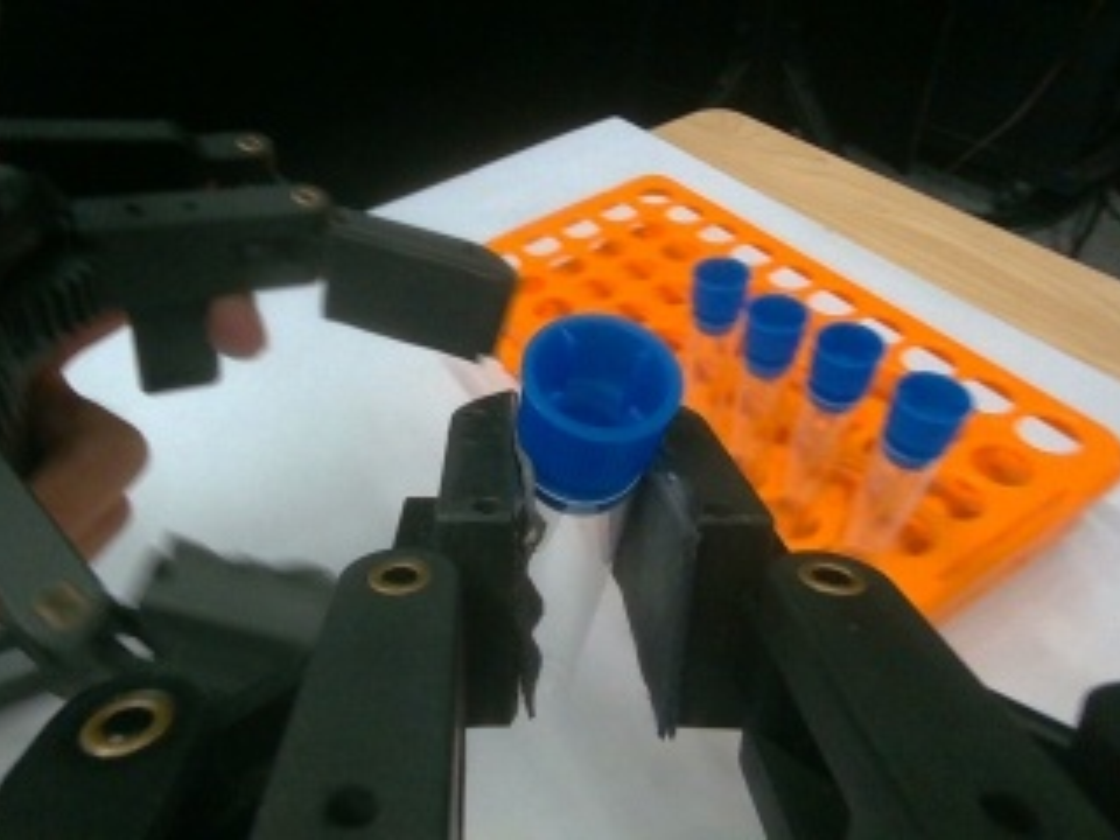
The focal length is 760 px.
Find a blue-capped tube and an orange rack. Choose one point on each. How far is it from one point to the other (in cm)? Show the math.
Blue-capped tube: pixel (932, 400), depth ≈ 16.6 cm
Orange rack: pixel (603, 257), depth ≈ 34.5 cm
Gap in the image plane ≈ 8.4 cm
Depth gap = 34.5 - 16.6 = 17.9 cm
Distance = √(gap in the image plane² + depth gap²) = √(8.4² + 17.9²) = 19.8 cm
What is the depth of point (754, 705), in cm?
7.8
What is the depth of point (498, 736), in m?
0.24
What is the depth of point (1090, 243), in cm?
139.1
